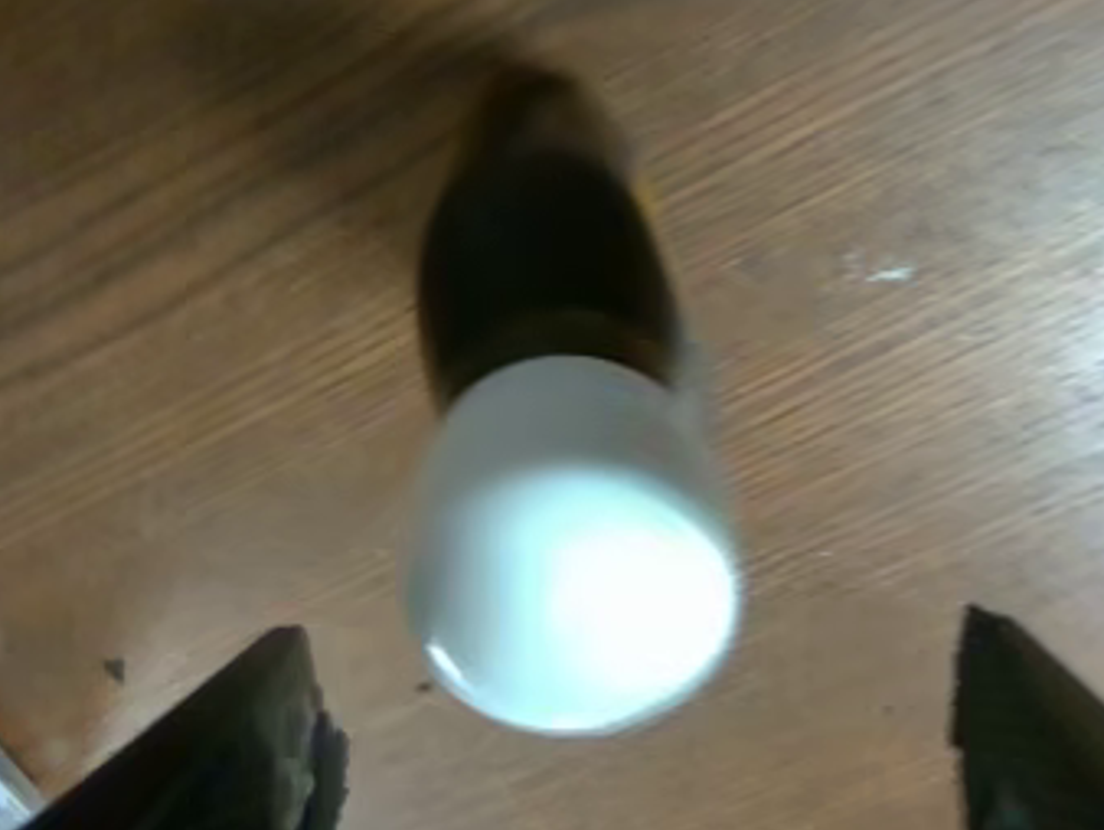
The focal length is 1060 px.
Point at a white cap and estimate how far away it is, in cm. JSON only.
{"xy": [573, 583], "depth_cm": 8.9}
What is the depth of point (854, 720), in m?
0.240
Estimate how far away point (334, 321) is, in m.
0.201
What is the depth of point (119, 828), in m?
0.062
